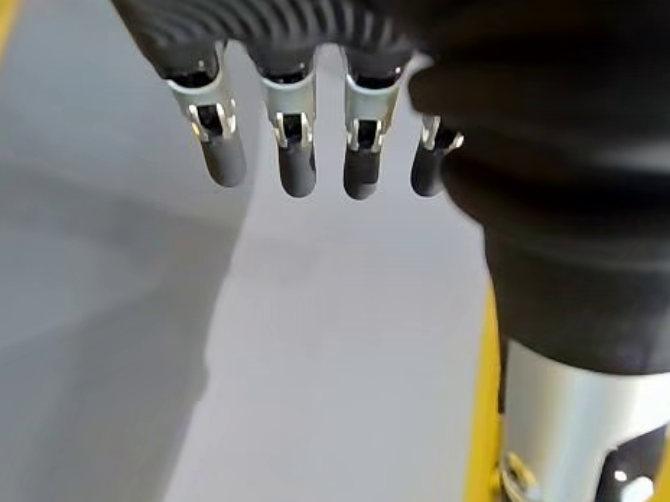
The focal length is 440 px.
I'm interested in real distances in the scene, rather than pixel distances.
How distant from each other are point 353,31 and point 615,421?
0.08m

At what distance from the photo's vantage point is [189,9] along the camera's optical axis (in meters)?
0.10

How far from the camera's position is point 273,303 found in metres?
0.80

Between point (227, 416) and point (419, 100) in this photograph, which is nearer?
point (419, 100)

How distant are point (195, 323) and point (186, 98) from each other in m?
0.63

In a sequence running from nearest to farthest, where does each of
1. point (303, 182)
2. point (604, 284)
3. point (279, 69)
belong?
point (604, 284)
point (279, 69)
point (303, 182)

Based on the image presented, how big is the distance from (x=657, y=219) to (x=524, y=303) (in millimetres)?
20

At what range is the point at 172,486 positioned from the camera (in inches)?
26.05

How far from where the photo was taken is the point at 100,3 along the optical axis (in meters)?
0.78

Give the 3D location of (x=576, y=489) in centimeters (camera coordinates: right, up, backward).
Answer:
(4.0, -4.0, -6.7)

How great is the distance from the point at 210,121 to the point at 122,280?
613 mm

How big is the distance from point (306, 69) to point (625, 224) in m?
0.11

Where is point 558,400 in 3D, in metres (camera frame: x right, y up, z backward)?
(0.034, -0.023, -0.063)

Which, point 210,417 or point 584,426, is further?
point 210,417

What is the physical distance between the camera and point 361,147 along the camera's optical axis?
156 mm

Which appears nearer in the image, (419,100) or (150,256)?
(419,100)

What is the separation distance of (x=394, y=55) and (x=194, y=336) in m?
0.70

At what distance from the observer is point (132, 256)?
2.333ft

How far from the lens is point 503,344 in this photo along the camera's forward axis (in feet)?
0.23

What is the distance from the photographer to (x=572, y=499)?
6.9 cm

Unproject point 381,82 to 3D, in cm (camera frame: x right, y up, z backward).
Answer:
(1.3, 4.7, -12.7)

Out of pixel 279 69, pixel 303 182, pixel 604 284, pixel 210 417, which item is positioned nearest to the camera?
pixel 604 284

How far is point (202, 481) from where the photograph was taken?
0.68m
